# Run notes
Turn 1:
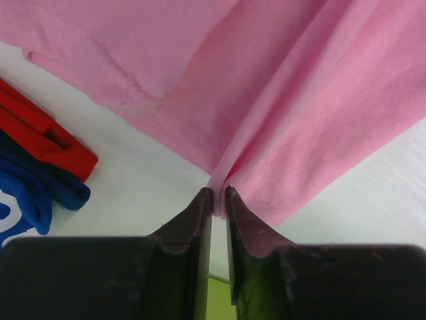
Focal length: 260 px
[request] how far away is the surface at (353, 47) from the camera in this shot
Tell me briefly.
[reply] Roughly 4.3 inches from the viewpoint.
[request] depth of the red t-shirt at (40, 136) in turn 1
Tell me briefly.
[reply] It's roughly 6.2 inches from the lens.
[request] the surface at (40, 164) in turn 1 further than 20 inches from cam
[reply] nope
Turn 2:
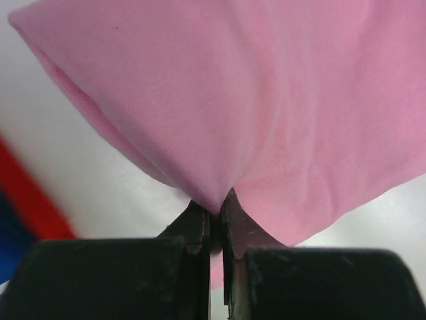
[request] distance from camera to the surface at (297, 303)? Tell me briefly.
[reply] Approximately 1.2 inches.
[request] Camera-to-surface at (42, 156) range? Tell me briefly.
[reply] Looks like 7.4 inches.
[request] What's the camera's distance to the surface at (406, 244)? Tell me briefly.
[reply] Approximately 11.0 inches.
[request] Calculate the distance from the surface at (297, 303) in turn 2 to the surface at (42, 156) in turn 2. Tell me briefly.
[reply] Estimated: 8.2 inches.
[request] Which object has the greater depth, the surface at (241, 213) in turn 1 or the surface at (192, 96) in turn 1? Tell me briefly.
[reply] the surface at (192, 96) in turn 1
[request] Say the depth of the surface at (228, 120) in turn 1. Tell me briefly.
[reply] Approximately 5.6 inches.
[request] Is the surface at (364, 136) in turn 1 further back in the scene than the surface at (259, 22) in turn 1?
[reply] yep
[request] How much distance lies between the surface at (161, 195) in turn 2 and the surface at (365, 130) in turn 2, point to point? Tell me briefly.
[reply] Approximately 6.7 inches.
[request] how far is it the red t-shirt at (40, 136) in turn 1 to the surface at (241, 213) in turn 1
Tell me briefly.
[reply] It comes to 5.3 inches.
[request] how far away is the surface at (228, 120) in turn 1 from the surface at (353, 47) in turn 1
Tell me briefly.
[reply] It's about 2.6 inches.
